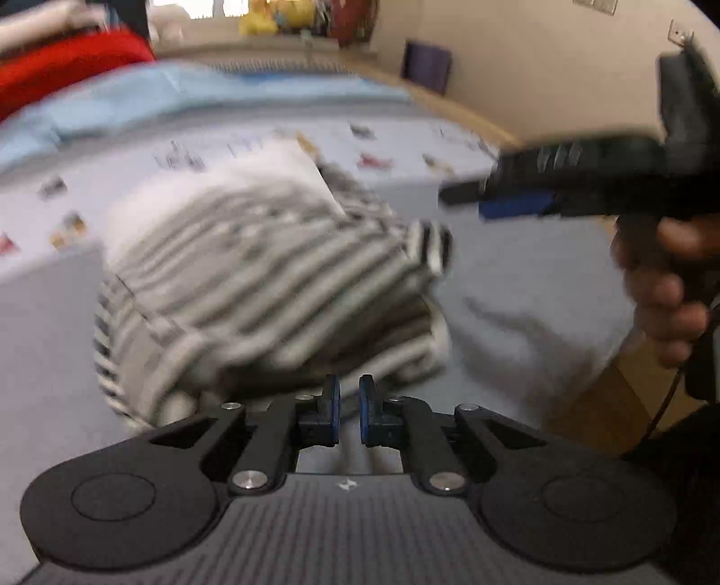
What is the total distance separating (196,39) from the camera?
936 millimetres

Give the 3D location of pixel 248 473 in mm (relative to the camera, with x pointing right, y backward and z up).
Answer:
(-21, -60, -35)

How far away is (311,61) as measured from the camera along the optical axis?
121.0 cm

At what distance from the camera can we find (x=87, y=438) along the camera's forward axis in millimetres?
163

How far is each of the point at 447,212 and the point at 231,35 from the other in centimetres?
129.9

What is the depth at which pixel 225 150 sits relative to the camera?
1.619 ft

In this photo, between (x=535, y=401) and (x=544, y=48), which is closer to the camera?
(x=535, y=401)

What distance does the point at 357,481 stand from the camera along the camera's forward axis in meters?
0.060

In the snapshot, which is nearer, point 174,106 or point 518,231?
point 518,231

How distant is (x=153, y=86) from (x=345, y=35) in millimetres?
1025

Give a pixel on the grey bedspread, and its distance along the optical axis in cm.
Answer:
[517,279], 36.1 cm

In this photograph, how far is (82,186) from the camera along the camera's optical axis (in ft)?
1.245

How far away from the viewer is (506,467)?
6.0 cm

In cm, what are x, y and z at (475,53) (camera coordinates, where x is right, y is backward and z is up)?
(52.1, -105.1, 103.6)

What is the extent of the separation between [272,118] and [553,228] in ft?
1.955

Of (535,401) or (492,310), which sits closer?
(535,401)

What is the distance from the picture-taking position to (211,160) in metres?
0.458

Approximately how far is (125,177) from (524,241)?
1.983 ft

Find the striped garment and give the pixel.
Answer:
(269, 288)
